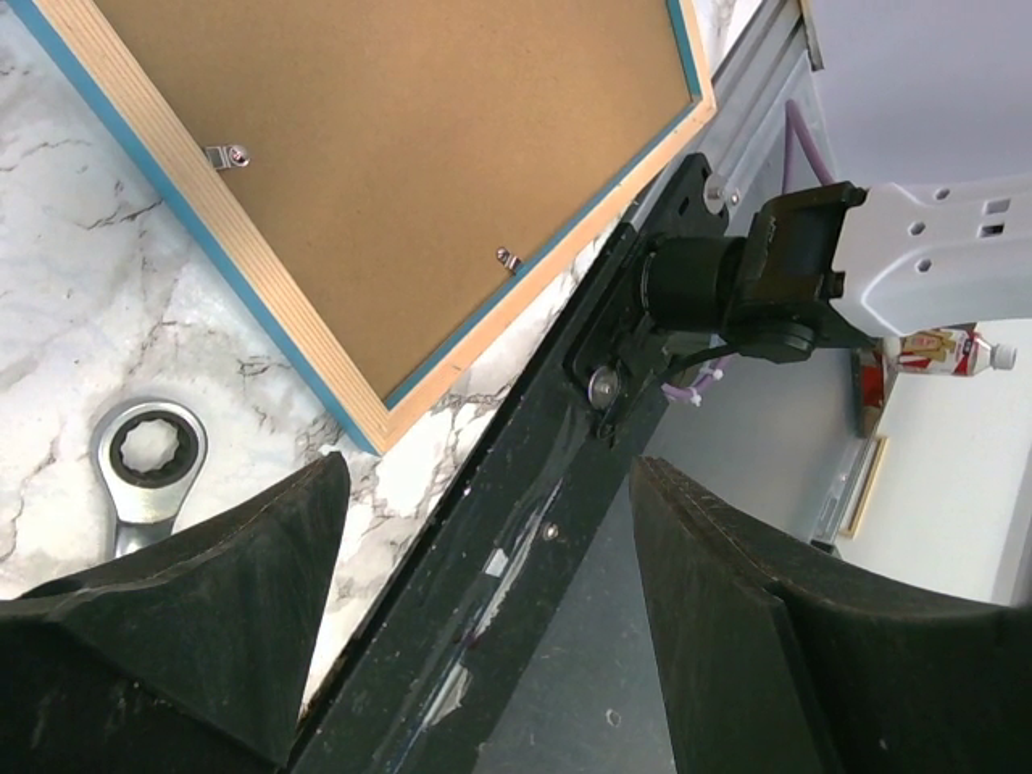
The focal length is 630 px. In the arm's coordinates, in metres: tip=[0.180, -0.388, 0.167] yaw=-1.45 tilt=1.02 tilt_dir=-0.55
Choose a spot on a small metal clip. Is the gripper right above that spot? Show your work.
Small metal clip: pixel (228, 157)
Going straight down, the gripper lands at: (241, 403)
Gap right in the image ≈ -0.004 m
Gap up in the image ≈ 0.092 m
Image right, in the arm's axes = (cos(yaw), sin(yaw)) = (cos(-1.45), sin(-1.45)) = (0.121, -0.993)
Image up, in the arm's axes = (-sin(yaw), cos(yaw)) = (0.993, 0.121)
Move = gap right × image right + gap up × image up = -0.004 × (0.121, -0.993) + 0.092 × (0.993, 0.121) = (0.091, 0.015) m
New position = tip + move = (0.180, -0.388) + (0.091, 0.015) = (0.271, -0.373) m
Distance to move = √(0.091² + 0.015²) = 0.092 m
Lined up (within 0.02 m)? 0.092 ≥ 0.02, so no
